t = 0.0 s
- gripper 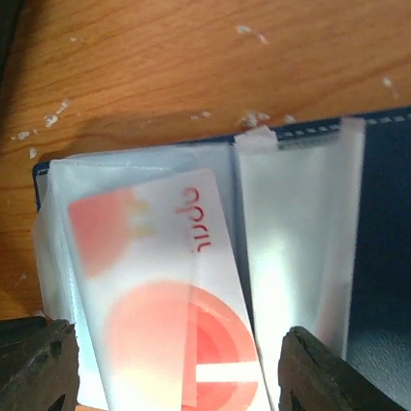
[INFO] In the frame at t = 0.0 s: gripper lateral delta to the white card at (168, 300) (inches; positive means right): -0.2
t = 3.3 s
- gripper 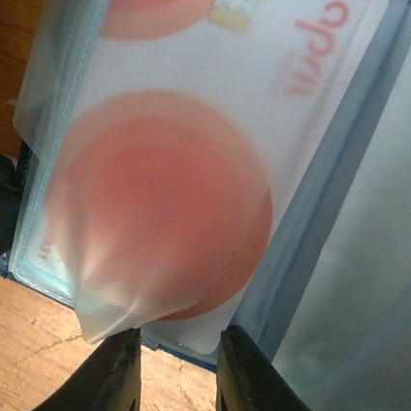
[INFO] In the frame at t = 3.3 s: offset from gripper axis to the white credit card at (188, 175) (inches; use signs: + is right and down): (+0.0, -1.7)
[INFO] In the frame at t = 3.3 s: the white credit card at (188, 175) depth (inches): 3.2
